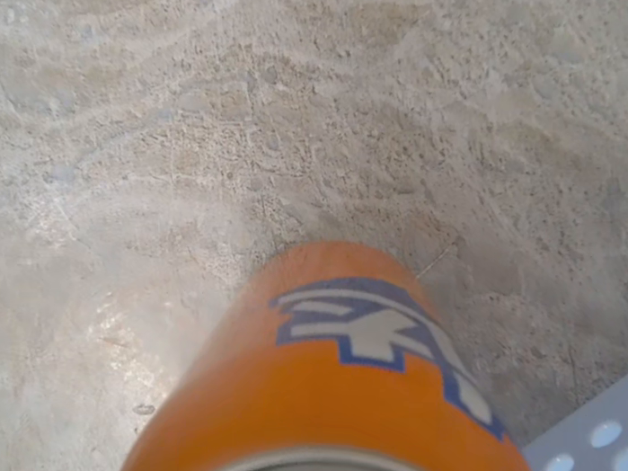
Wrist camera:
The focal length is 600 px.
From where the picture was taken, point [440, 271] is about 7.1 inches away.
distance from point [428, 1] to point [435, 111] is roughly 1.2 inches
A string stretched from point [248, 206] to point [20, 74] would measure 3.1 inches.
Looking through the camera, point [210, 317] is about 7.4 inches away.
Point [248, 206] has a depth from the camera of 7.2 inches.
